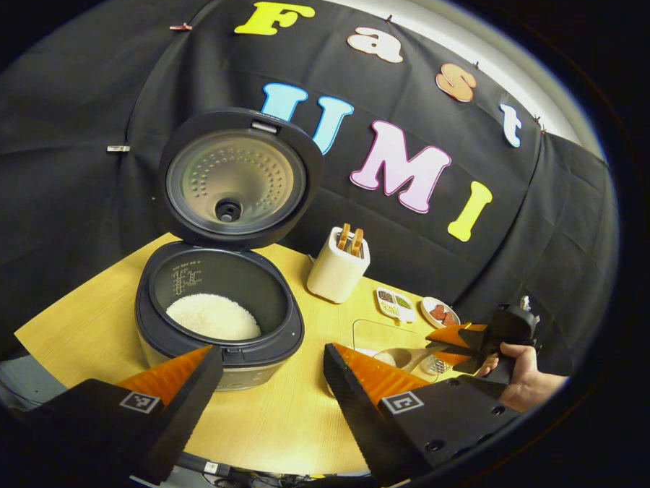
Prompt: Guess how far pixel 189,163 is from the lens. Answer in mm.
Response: 250 millimetres

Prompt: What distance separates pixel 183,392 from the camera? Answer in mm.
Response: 70 millimetres

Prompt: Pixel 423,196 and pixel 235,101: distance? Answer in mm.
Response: 829 millimetres

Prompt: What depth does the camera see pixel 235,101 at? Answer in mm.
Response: 653 millimetres

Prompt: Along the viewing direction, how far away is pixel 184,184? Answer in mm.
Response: 275 millimetres

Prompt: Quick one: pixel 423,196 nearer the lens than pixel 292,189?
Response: no

